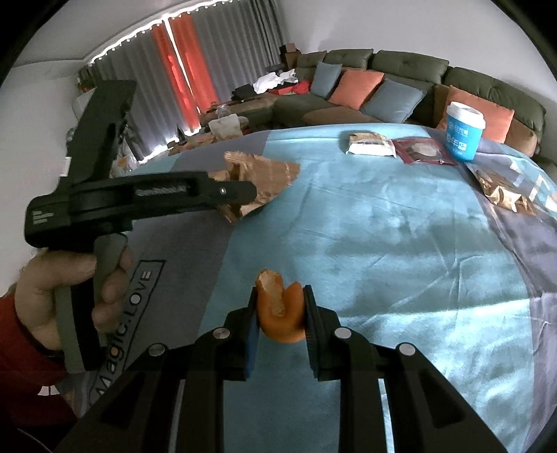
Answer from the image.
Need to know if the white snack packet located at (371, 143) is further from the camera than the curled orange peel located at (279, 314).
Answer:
yes
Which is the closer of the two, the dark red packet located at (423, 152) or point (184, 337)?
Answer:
point (184, 337)
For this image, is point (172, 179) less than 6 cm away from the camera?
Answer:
no
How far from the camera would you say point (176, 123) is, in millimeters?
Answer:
2908 mm
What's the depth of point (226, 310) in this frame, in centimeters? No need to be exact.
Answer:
14 cm
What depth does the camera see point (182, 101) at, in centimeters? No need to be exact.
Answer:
268 cm
